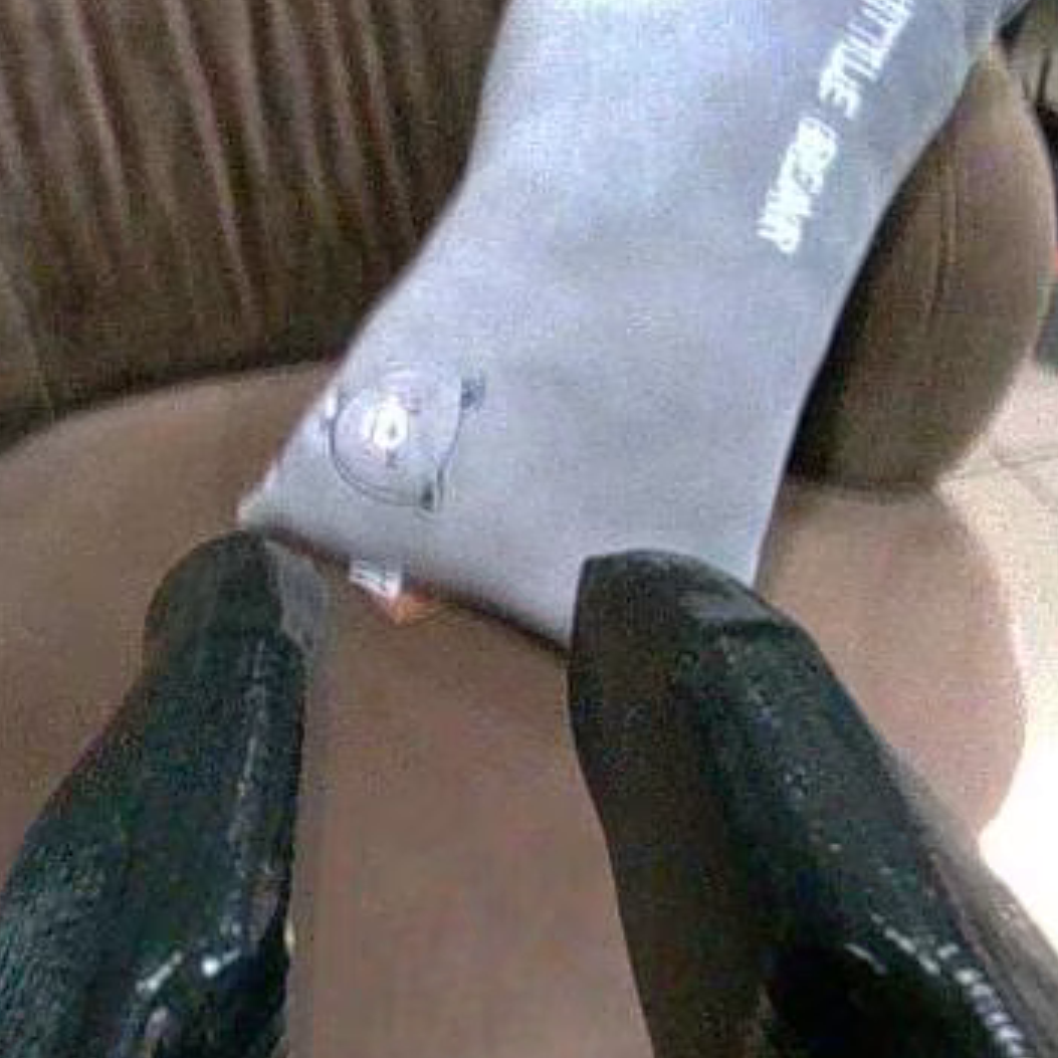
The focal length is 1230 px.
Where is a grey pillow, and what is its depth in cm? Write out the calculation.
Pixel: (727, 67)
Edges: (471, 159), (830, 329)
Apparent span = sqrt((830 - 471)^2 + (329 - 159)^2) = 397 px
True span ≈ 20.3 cm
Distance = focal length * true span / apparent span = 1230 * 20.3 / 397 = 62.9 cm
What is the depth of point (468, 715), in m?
0.572
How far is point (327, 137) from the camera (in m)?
0.768
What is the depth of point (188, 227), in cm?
76.9
